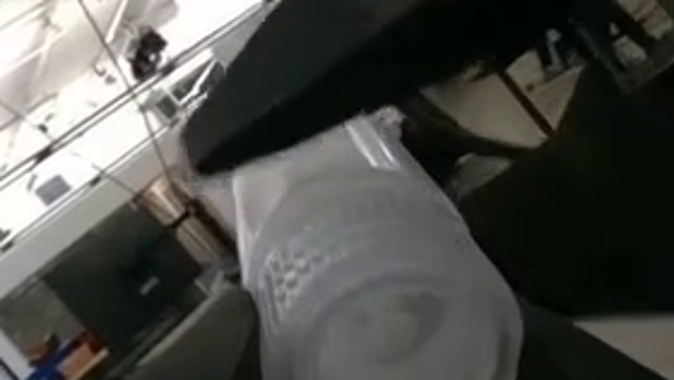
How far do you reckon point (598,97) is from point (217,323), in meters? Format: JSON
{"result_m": 0.097}
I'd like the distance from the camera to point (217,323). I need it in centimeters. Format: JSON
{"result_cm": 9.4}
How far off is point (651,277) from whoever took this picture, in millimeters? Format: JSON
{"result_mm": 134}
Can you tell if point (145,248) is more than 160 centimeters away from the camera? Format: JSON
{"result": true}
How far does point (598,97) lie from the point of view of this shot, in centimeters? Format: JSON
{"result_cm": 15.6}
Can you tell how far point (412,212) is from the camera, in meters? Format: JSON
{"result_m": 0.097}
